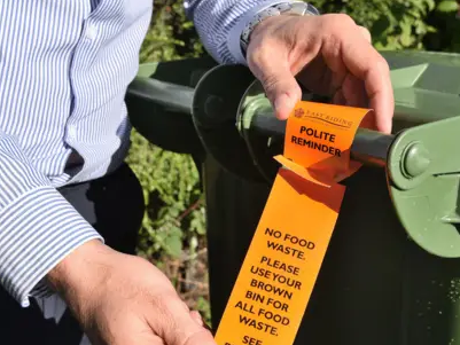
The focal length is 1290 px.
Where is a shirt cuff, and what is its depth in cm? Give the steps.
Position in the image: (242, 25)
Edge pixels: (230, 52), (266, 0)
Size in the image = √((266 - 230)² + (52 - 0)²) = 63 px
True size ≈ 5.5 cm
Distance = focal length × true size / size in the image = 1290 × 5.5 / 63 = 112.6 cm
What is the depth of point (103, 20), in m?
1.046
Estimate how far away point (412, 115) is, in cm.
99.9
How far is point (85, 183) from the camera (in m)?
1.121
